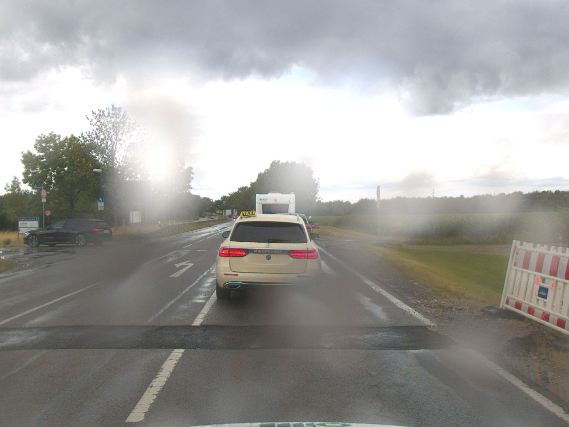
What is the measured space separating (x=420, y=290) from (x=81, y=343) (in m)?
7.53

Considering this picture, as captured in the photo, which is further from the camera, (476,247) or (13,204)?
(13,204)

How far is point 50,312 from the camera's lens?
893 cm

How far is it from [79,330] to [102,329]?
29 cm

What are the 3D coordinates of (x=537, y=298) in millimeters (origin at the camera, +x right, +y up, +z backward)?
(3436, -1100, -7867)

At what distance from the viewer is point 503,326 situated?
770 cm

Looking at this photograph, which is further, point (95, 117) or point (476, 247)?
point (95, 117)

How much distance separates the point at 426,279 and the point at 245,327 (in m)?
6.84

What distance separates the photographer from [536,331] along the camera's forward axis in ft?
24.5

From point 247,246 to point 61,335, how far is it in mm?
3092

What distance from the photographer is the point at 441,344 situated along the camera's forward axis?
6778 millimetres

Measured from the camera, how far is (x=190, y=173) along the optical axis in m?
73.5

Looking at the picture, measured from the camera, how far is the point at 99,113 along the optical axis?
56012 mm

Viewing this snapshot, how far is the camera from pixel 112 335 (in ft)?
23.7

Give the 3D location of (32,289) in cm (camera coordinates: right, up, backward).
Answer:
(-534, -153, -1209)

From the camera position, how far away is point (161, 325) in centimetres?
790

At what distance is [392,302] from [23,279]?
9602mm

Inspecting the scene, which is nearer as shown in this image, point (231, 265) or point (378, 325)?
point (378, 325)

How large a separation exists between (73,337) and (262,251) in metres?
3.21

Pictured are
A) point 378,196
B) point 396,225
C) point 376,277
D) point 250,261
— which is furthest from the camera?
point 396,225

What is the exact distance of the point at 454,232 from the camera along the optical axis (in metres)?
38.8

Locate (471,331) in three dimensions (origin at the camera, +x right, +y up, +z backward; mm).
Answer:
(2428, -1471, -7532)

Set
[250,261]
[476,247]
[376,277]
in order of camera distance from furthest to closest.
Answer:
[476,247], [376,277], [250,261]
